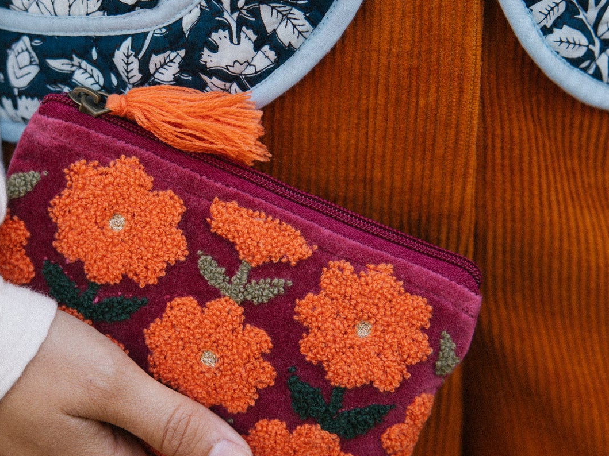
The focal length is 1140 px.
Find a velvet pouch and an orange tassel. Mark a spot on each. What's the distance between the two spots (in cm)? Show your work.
Velvet pouch: at (246, 304), depth ≈ 43.5 cm
Orange tassel: at (195, 119), depth ≈ 41.8 cm
Difference in the image plane ≈ 7.1 cm
Depth difference = 43.5 - 41.8 = 1.7 cm
Distance = sqrt(difference in the image plane^2 + depth difference^2) = sqrt(7.1^2 + 1.7^2) = 7.3 cm
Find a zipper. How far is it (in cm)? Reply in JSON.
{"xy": [274, 186], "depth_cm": 43.1}
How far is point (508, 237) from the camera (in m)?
0.44
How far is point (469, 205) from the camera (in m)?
0.43
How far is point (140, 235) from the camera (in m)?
0.44
